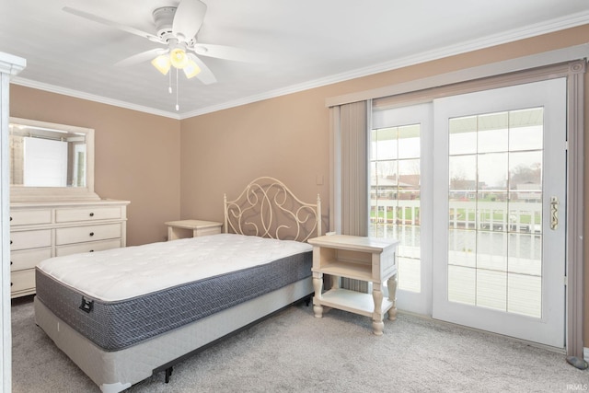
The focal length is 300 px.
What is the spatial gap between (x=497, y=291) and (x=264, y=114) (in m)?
3.07

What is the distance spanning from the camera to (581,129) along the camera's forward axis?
2094 millimetres

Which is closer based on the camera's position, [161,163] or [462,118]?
[462,118]

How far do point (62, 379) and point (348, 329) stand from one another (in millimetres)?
2018

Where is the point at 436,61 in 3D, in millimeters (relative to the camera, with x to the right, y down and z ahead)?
(1268, -1207, 2674)

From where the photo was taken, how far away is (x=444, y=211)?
2662 millimetres

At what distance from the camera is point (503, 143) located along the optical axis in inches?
94.7

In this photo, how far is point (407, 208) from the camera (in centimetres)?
292

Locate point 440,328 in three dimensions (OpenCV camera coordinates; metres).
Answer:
(1.26, 1.13, 2.58)

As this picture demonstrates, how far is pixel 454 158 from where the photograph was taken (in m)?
2.62

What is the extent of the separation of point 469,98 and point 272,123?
2.15 meters

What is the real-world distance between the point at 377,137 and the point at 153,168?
10.9 feet

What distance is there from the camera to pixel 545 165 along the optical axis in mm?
2236

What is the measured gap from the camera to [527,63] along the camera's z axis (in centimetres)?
223

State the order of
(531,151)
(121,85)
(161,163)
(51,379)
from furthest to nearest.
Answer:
(161,163), (121,85), (531,151), (51,379)

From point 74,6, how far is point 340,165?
8.15 ft

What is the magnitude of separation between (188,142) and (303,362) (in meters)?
3.79

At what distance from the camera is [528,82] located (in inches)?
89.9

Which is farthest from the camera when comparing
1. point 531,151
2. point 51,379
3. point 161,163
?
point 161,163

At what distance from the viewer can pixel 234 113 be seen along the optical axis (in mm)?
4180

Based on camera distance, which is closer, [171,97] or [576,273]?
[576,273]

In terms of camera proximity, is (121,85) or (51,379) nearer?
(51,379)

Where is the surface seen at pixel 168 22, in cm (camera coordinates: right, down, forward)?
(-87, -120, 206)
